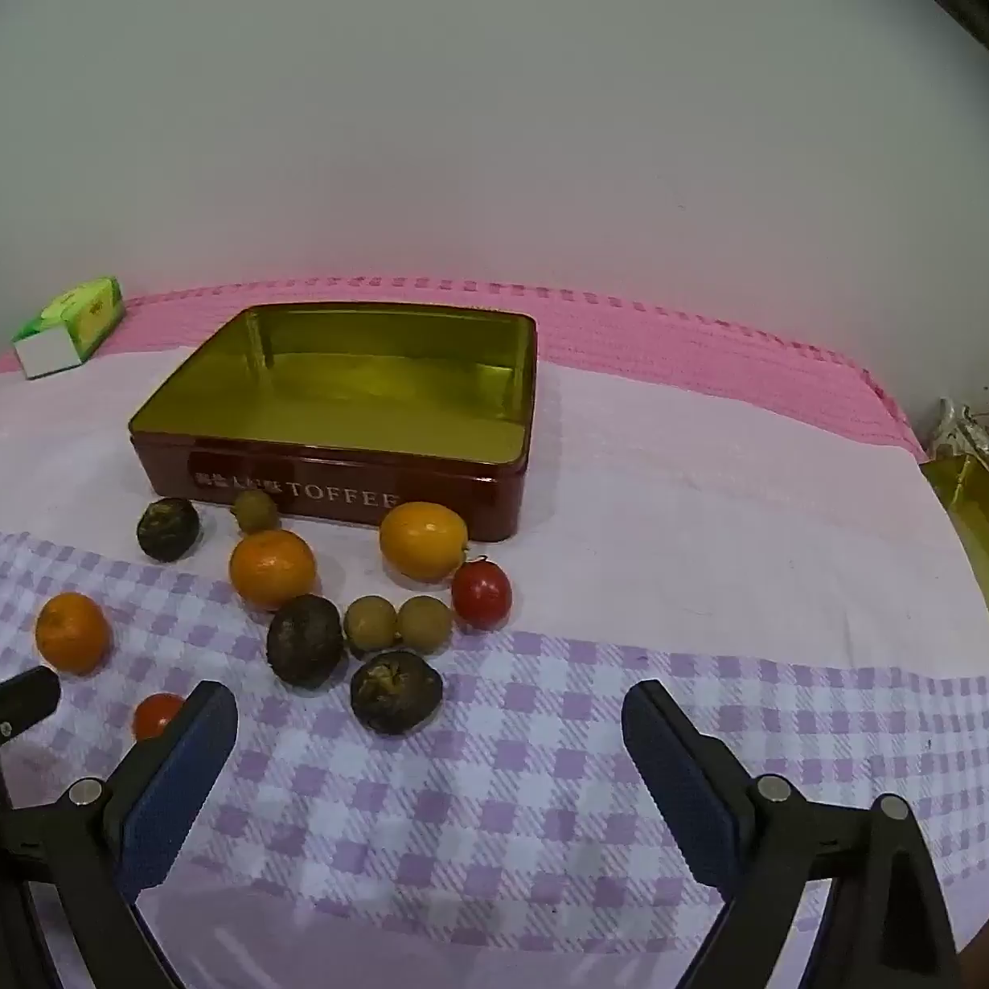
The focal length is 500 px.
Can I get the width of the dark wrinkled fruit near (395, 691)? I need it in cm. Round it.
4 cm
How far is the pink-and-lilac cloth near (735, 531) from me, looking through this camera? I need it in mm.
256 mm
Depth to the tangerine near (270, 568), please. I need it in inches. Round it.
8 in
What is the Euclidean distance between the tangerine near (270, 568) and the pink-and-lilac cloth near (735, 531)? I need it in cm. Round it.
26 cm
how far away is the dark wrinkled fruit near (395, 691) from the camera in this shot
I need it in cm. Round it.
18 cm
